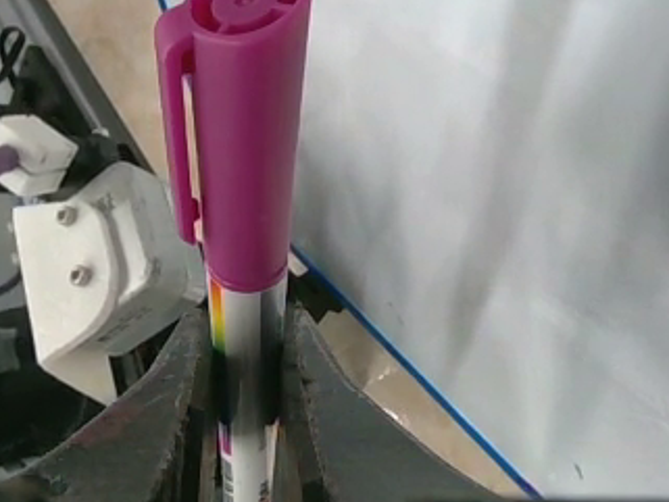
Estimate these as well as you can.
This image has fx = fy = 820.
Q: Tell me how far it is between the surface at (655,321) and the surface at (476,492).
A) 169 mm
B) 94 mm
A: B
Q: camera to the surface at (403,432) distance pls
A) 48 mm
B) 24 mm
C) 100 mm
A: C
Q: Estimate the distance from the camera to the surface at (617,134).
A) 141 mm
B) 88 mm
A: A
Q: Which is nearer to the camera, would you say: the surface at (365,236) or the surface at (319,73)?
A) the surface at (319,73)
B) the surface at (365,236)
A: A
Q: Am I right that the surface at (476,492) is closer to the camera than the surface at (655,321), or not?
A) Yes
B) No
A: A
